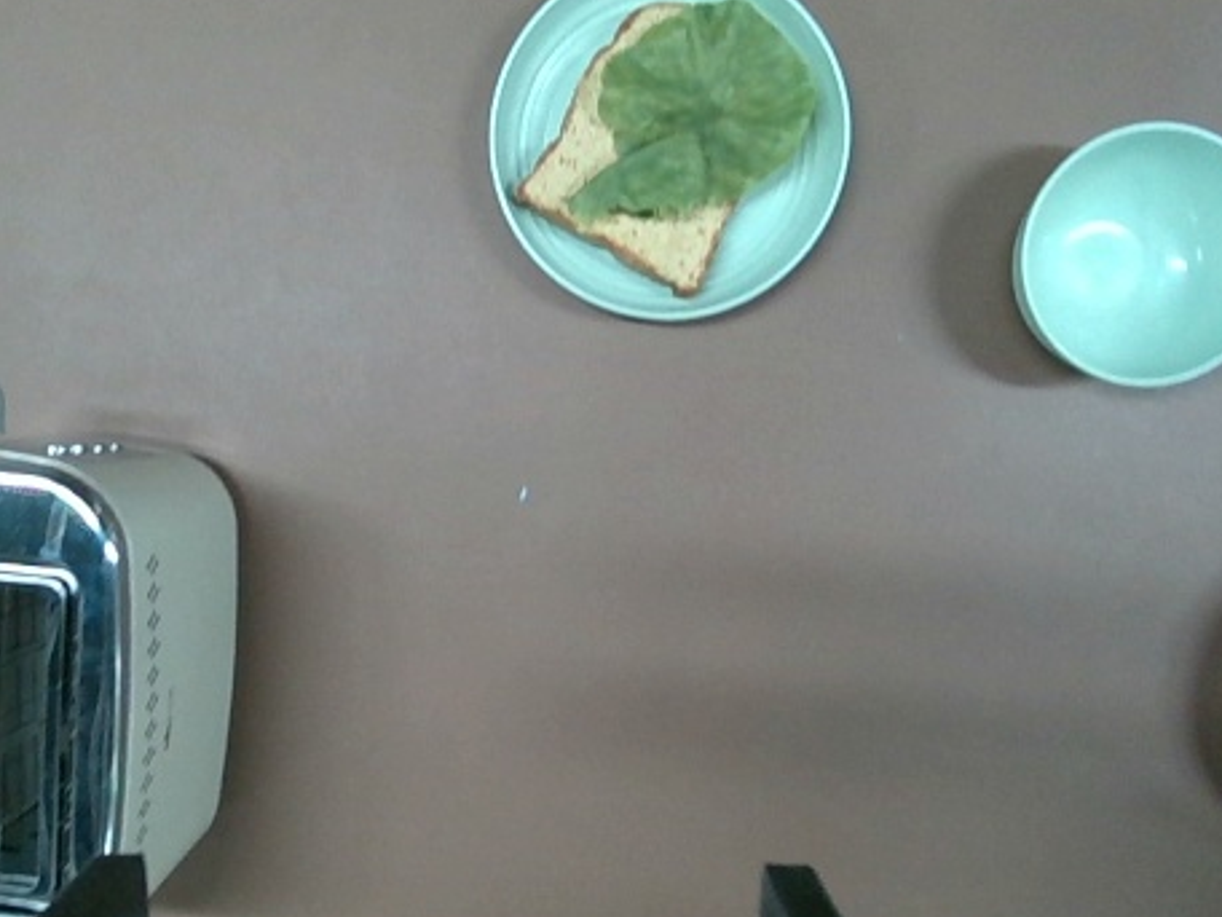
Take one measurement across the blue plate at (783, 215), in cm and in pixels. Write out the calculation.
Real span ≈ 19.9 cm
Opposite edges: (491, 135), (850, 135)
Span in pixels = 850 − 491 = 359 px
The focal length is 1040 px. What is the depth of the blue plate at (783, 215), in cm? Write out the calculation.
Distance = focal length × real span ÷ span in pixels = 1040 × 19.9 ÷ 359 = 57.6 cm
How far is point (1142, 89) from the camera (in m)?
0.582
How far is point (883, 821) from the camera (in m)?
0.628
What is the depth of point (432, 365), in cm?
61.4
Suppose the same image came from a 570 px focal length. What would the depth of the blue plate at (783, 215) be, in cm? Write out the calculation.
Distance = focal length × real span ÷ span in pixels = 570 × 19.9 ÷ 359 = 31.6 cm
